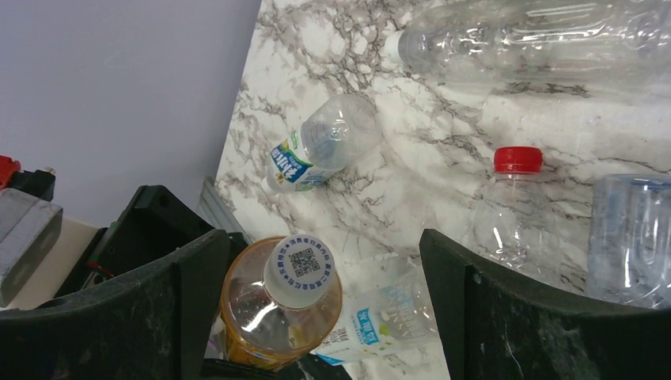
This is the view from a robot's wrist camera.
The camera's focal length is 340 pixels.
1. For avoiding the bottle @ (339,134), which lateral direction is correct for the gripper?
left
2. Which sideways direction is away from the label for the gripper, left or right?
right
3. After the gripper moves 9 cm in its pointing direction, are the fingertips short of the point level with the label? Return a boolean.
True
